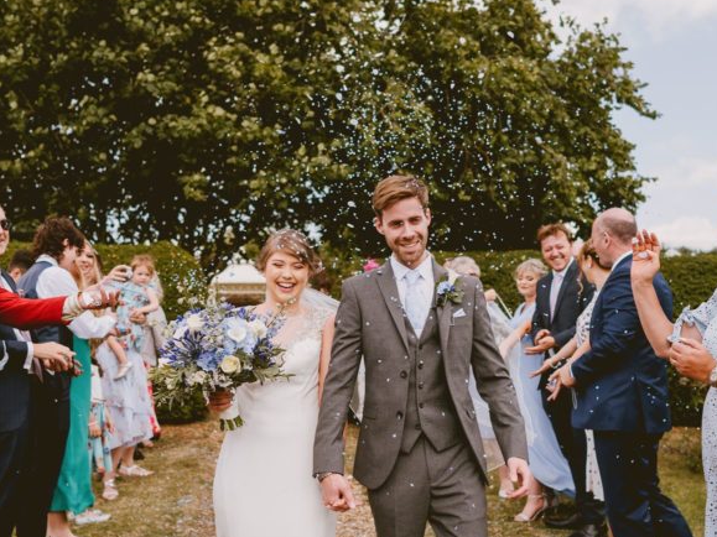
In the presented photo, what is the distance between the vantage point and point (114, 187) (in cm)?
1923

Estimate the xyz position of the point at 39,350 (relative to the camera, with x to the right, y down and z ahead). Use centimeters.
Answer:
(-200, 52, 459)

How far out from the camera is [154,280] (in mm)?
10586

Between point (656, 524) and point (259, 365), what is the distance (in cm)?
297

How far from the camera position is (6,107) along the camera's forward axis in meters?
17.6

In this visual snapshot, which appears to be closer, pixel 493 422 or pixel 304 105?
pixel 493 422

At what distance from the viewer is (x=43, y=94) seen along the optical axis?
17.6 m

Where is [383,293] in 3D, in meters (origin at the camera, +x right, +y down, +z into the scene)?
(0.13, 0.14, 3.93)

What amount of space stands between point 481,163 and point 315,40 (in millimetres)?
5345

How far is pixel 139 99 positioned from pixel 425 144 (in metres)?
7.09

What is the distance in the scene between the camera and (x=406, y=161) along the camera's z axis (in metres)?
18.8

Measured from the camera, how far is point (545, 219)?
2038 cm

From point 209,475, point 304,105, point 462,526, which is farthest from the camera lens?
point 304,105

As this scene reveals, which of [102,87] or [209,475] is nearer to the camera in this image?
[209,475]

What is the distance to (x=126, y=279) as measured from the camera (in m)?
4.98

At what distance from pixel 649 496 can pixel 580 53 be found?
19027mm

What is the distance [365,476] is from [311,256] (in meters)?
1.59

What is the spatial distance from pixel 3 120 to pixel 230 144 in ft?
18.3

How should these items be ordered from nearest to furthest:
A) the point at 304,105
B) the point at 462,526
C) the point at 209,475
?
the point at 462,526 < the point at 209,475 < the point at 304,105

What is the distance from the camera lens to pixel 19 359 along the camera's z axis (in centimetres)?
490

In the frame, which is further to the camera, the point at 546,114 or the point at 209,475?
the point at 546,114

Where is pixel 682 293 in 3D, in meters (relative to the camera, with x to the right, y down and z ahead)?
(5.93, 0.47, 13.84)

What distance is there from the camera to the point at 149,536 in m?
7.13
